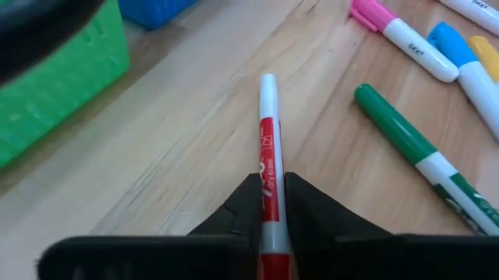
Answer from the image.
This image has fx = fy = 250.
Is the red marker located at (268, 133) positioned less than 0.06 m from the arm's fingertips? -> yes
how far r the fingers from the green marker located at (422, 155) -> 6.6 cm
